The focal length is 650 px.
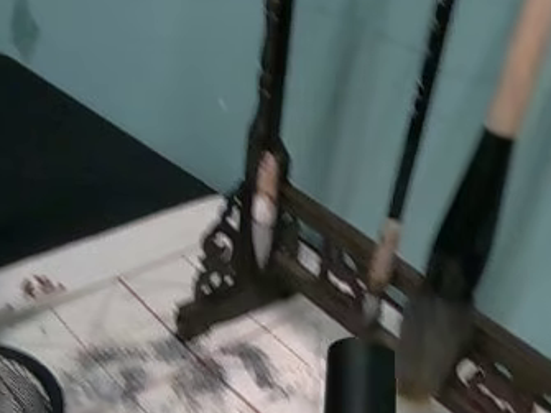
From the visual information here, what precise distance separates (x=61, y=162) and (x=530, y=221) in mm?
379

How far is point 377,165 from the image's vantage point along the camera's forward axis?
0.442m

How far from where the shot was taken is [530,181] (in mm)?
364

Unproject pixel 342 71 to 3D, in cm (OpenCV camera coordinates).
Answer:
(4.6, -8.9, 43.7)

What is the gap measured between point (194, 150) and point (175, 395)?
36.6cm

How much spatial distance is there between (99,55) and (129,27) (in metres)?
0.068

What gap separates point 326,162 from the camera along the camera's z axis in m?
0.474

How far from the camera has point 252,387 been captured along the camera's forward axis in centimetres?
35.5

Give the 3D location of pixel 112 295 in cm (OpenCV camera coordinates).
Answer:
(-10.1, 5.6, 41.1)

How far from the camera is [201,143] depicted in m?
0.664

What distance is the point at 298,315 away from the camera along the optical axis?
15.96 inches

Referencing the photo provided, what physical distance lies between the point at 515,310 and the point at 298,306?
0.452ft

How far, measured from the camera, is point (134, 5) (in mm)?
672

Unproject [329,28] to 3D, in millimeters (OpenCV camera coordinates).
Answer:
(36, -116, 434)

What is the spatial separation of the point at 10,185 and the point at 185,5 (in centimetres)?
23.0

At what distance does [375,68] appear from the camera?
0.418m

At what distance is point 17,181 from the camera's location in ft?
1.726
